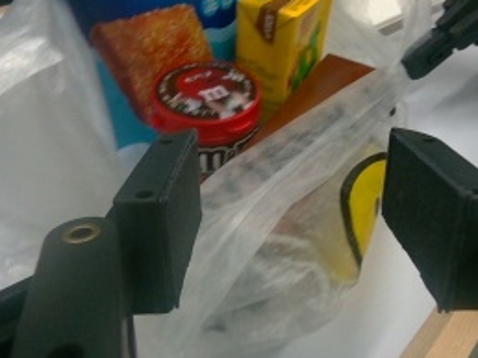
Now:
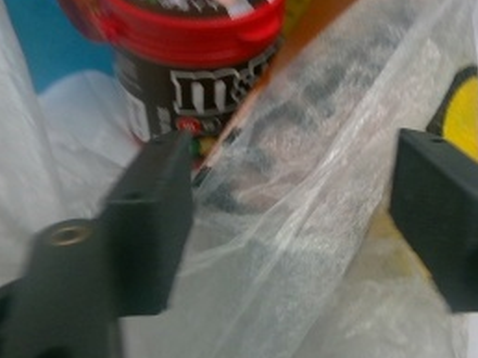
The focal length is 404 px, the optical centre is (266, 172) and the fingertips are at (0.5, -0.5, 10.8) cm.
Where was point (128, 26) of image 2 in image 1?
[165, 122]
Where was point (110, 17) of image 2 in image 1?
[156, 116]
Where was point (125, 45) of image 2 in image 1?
[162, 131]
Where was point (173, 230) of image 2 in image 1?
[183, 229]
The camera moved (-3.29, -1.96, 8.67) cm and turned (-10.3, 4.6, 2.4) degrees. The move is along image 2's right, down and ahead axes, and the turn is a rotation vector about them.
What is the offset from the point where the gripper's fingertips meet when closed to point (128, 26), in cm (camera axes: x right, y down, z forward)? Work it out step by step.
Same point in image 1: (165, 122)
Lens distortion: small
Corrected for the turn = (165, 122) rotated by (10.3, -4.6, -2.4) degrees = (121, 49)
Disparity in y = 49 - 26 = 23 px
Pixels from centre = 49 - 172 = -123 px
Depth = (focal length * move down - pixels from centre * move ahead) / disparity = (404 * (-1.96) - (-123) * 8.67) / 23 = (-791.84 - (-1066.41)) / 23 = 274.57 / 23 = 11.9 cm
Right of the camera = (x - centre x) * depth / focal length = (128 - 266) * 11.9 / 404 = -4.1 cm
Down from the camera = (y - centre y) * depth / focal length = (26 - 172) * 11.9 / 404 = -4.3 cm
Offset = (right, down, depth) - fingertips = (-4.1, -4.3, 11.9) - (0.5, -0.5, 10.8) = (-4.6, -3.8, 1.1) cm
Is that point where the fingertips would close? no
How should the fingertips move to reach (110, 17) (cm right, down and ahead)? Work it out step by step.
Same point in image 1: (156, 116)
Lens distortion: small, but the shift is too small to rely on once the turn is undone
Estimated depth ≈ 12.4 cm
Right of the camera = (x - centre x) * depth / focal length = (110 - 266) * 12.4 / 404 = -4.8 cm
Down from the camera = (y - centre y) * depth / focal length = (17 - 172) * 12.4 / 404 = -4.8 cm
Offset = (right, down, depth) - fingertips = (-4.8, -4.8, 12.4) - (0.5, -0.5, 10.8) = (-5.3, -4.3, 1.6) cm
Is that point where the fingertips would close? no
